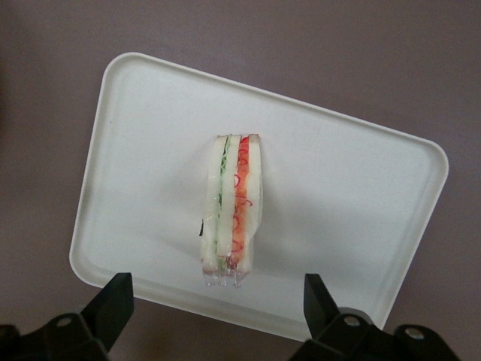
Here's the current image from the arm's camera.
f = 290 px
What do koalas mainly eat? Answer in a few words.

Eucalyptus leaves

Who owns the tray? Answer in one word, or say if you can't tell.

Unknown

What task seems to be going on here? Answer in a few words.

Handling a sandwich on a tray

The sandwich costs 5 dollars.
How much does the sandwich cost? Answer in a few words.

5 dollars

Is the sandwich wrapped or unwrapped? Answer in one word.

Wrapped

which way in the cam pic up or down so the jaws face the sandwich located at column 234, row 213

up

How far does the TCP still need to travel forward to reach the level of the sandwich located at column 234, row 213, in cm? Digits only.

9.4

